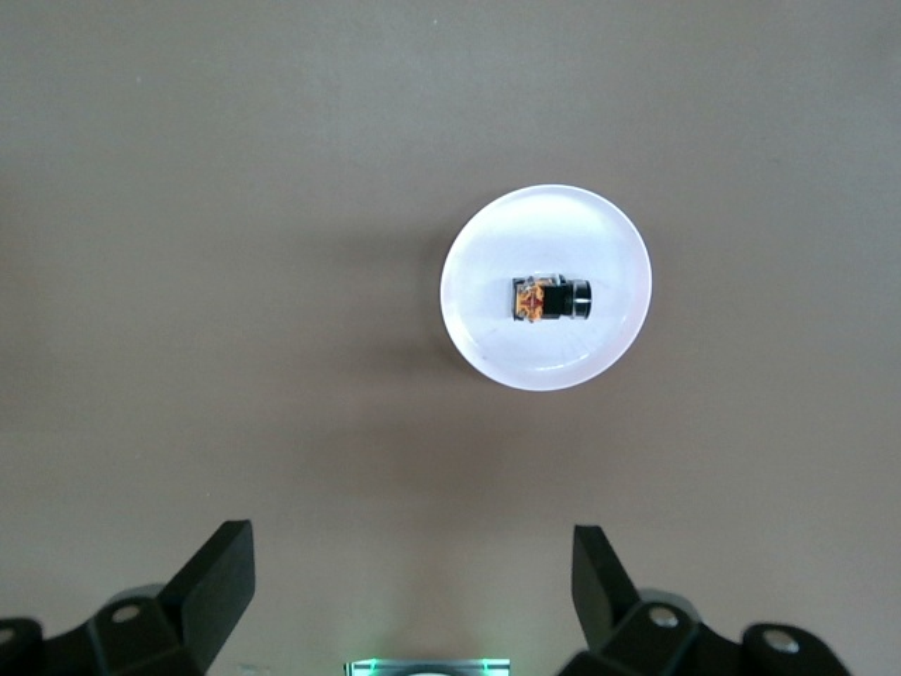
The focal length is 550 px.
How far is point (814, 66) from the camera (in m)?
0.44
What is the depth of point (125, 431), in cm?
53.2
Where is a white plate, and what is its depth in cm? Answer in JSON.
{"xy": [542, 228], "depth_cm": 47.5}
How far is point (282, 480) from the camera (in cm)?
55.4
